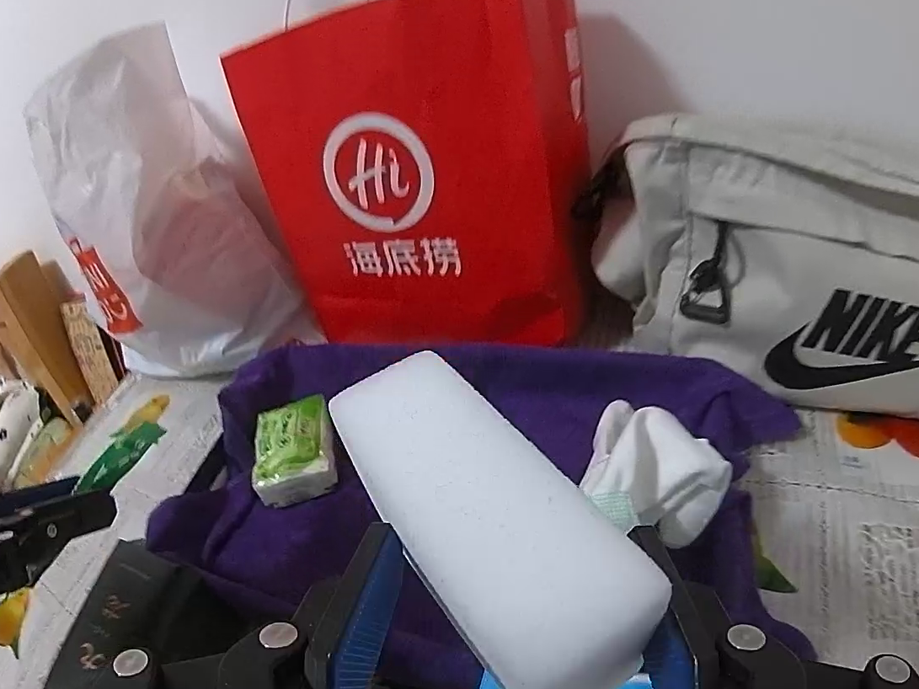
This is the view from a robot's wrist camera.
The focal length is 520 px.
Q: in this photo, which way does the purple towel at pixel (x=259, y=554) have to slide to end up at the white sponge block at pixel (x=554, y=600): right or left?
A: right
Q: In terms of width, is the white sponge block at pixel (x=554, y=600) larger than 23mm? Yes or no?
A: Yes.
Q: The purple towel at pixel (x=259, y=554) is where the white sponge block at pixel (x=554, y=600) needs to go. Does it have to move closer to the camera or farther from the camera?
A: farther
